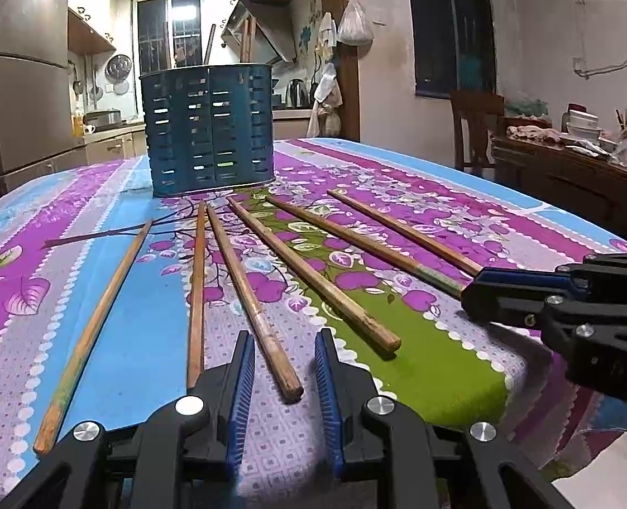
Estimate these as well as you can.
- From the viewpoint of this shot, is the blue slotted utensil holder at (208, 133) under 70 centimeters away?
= Yes.
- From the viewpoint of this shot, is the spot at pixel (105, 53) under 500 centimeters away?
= Yes.
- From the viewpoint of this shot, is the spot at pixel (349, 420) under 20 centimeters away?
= Yes.
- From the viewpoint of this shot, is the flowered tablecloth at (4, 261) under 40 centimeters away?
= Yes.
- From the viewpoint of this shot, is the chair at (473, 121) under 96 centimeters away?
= No.
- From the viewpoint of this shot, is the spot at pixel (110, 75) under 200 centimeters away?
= No.
